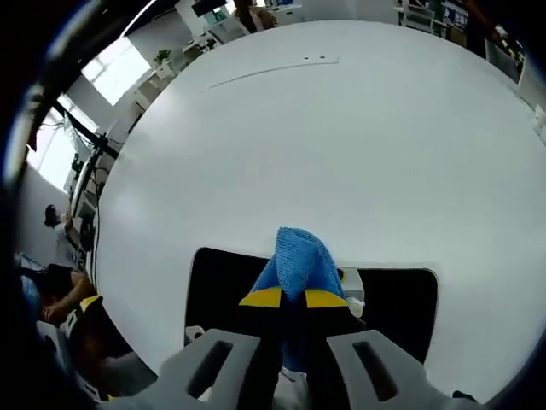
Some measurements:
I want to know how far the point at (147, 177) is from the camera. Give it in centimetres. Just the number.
26.7
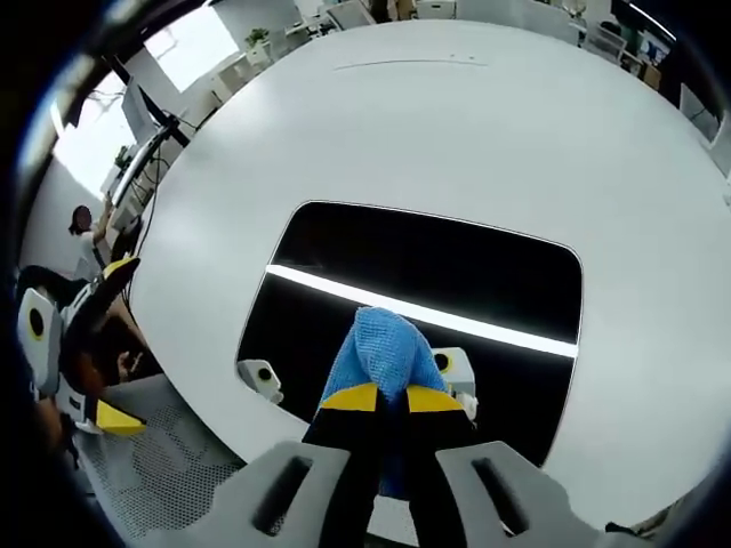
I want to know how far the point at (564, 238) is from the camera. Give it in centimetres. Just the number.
13.8
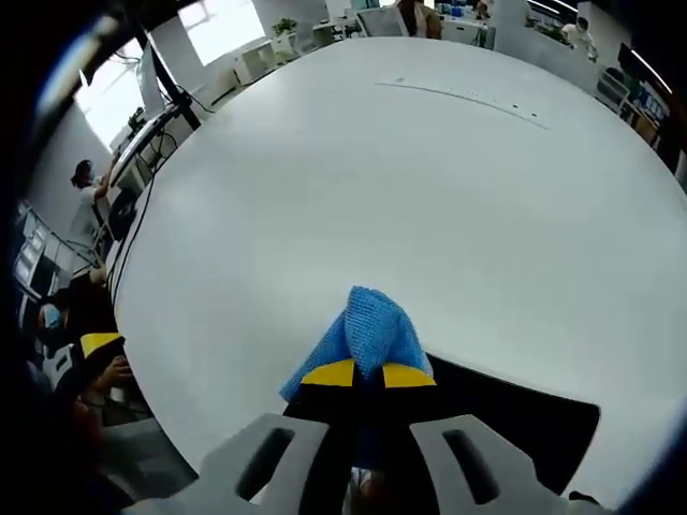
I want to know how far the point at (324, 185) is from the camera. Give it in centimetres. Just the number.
21.8
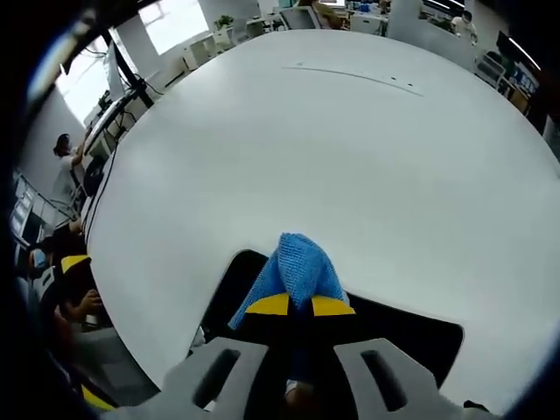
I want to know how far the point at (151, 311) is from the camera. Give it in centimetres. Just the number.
14.4
